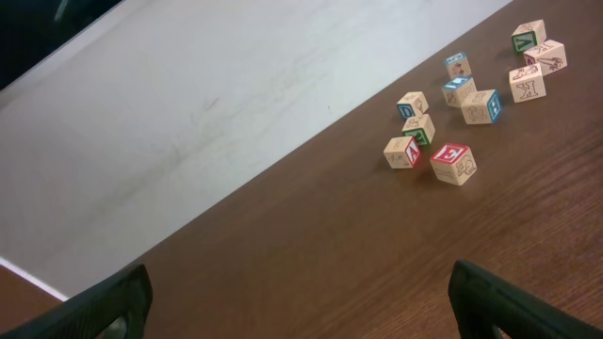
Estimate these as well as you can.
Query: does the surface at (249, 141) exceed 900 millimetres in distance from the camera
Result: No
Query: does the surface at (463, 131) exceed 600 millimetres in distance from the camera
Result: No
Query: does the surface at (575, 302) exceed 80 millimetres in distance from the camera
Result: Yes
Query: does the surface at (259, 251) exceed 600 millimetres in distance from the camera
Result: No
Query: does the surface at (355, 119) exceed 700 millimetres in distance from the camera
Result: No
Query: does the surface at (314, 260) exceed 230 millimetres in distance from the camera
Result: Yes
